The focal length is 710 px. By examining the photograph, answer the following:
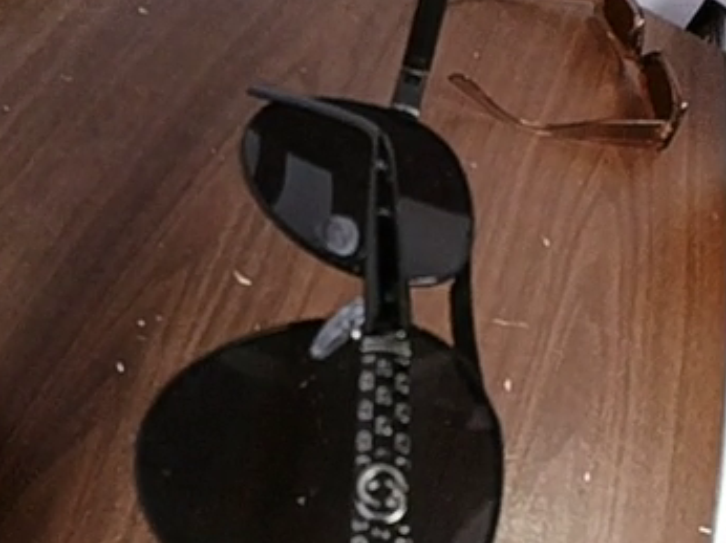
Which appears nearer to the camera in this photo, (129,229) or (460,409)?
(460,409)

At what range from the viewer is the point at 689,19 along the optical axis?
58.8 centimetres

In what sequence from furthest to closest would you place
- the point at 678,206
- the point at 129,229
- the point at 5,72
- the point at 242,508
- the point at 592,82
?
the point at 592,82
the point at 678,206
the point at 5,72
the point at 129,229
the point at 242,508

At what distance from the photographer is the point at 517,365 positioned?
1.037 ft

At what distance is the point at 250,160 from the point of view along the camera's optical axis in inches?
6.17

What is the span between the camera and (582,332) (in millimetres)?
334

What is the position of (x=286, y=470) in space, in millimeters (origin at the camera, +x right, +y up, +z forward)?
(-14, -35, 122)

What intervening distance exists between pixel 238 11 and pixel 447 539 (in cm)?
36.8

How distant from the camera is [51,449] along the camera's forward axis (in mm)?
249

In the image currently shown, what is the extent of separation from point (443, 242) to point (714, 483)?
0.244 meters

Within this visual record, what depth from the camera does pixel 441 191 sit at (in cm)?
15.9

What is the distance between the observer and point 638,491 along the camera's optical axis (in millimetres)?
295

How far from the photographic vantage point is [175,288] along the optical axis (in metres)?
0.298

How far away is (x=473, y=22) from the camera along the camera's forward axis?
0.454m

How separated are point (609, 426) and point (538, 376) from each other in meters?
0.042

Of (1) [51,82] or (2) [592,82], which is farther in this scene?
(2) [592,82]

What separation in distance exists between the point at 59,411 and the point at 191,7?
258mm

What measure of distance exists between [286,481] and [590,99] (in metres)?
0.386

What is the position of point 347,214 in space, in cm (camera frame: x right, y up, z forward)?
(-0.3, 1.2, 14.7)

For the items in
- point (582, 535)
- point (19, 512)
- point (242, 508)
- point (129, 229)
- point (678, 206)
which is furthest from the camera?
point (678, 206)

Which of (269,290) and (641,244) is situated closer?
(269,290)

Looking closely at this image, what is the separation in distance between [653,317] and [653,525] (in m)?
0.113

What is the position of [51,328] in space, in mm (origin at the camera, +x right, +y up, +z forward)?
(-130, -23, 275)
